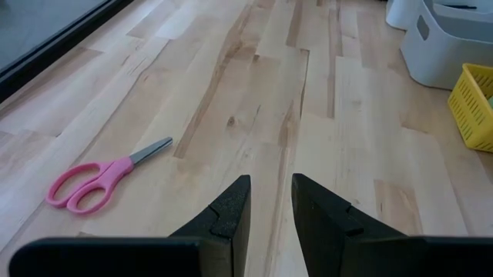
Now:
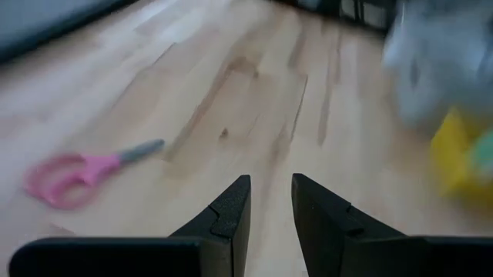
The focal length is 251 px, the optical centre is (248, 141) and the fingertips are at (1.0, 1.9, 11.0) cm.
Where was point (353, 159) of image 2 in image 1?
[366, 129]
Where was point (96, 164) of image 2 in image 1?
[110, 170]
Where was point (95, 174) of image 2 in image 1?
[110, 179]
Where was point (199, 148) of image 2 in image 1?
[207, 140]
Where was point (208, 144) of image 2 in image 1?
[216, 135]
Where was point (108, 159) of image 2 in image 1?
[121, 163]
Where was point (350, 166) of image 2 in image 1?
[363, 137]
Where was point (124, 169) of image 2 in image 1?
[138, 170]
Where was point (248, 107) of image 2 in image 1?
[251, 92]
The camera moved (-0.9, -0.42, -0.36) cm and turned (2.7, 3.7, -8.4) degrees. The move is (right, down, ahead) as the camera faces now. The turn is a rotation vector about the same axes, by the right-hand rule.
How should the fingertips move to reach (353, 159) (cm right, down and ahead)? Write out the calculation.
Same point in image 1: (366, 129)
Lens distortion: small
Corrected for the turn = (366, 129) rotated by (-2.7, -3.7, 8.4) degrees = (346, 157)
Parallax in x = 346 - 353 = -7 px, too small to triangulate
Estimated depth ≈ 33.1 cm
Right of the camera = (x - centre x) * depth / focal length = (353 - 248) * 33.1 / 251 = 13.8 cm
Down from the camera = (y - centre y) * depth / focal length = (159 - 141) * 33.1 / 251 = 2.4 cm
Offset = (right, down, depth) - fingertips = (13.8, 2.4, 33.1) - (1.0, 1.9, 11.0) = (12.8, 0.5, 22.1) cm
If I closed now, would that point be between the fingertips? no
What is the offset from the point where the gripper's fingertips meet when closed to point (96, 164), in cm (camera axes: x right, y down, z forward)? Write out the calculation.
Same point in image 1: (110, 170)
Lens distortion: small
Corrected for the turn = (110, 170) rotated by (-2.7, -3.7, 8.4) degrees = (84, 161)
Parallax in x = 84 - 96 = -12 px
Pixels from centre = 84 - 248 = -164 px
Depth = (focal length * move right - pixels from centre * move ahead) / parallax = (251 * (-0.9) - (-164) * (-0.36)) / (-12) = (-225.9 - 59.04) / (-12) = -284.94 / (-12) = 23.7 cm
Right of the camera ≈ -14.5 cm
Down from the camera ≈ 2.2 cm
Offset = (right, down, depth) - fingertips = (-14.5, 2.2, 23.7) - (1.0, 1.9, 11.0) = (-15.5, 0.3, 12.7) cm
If I closed now, would that point be between the fingertips? no
